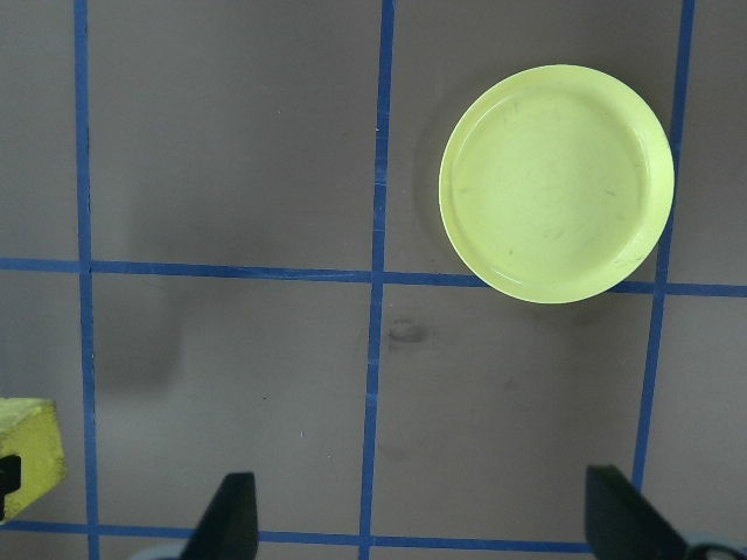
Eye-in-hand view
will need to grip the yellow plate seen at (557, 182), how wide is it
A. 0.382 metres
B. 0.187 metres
B. 0.187 metres
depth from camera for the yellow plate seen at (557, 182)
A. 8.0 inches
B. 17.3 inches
B. 17.3 inches
